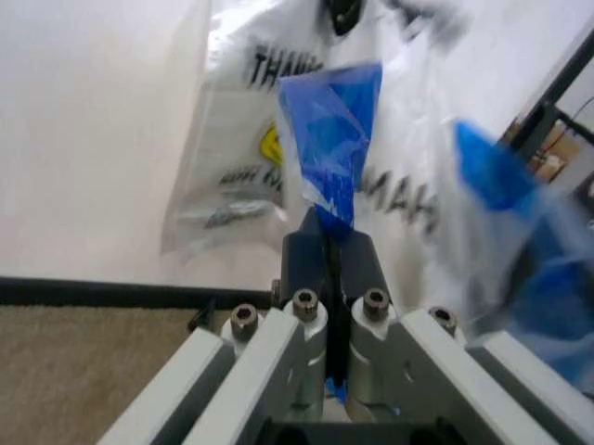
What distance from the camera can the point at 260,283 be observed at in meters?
0.693

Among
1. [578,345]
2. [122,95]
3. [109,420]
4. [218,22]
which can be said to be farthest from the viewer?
[109,420]

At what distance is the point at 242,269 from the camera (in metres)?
0.646

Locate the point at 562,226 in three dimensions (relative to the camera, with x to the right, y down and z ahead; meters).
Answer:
(0.196, 0.001, 0.220)

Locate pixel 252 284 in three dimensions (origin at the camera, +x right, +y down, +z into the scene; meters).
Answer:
(-0.097, 0.101, 0.688)

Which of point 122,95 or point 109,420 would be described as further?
point 109,420

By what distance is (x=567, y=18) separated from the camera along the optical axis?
0.539 meters

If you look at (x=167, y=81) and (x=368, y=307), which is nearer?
(x=368, y=307)

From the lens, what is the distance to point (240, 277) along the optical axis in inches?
26.01

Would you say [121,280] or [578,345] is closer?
[578,345]

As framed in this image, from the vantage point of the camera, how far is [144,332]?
1.918 ft

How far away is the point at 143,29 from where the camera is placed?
0.357 metres

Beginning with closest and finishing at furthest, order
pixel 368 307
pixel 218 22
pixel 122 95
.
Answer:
1. pixel 368 307
2. pixel 218 22
3. pixel 122 95

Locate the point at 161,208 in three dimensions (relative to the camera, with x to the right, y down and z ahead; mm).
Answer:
(-225, -21, 500)

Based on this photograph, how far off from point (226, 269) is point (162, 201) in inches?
7.28

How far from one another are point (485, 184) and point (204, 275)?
521mm

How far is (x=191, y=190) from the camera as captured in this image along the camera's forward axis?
1.361 feet

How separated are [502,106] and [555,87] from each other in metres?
0.617

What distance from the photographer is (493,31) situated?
1.668 ft

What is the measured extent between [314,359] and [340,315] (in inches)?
0.54

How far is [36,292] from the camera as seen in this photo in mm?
510

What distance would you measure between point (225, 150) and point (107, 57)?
0.532 ft

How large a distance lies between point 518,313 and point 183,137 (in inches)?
16.82
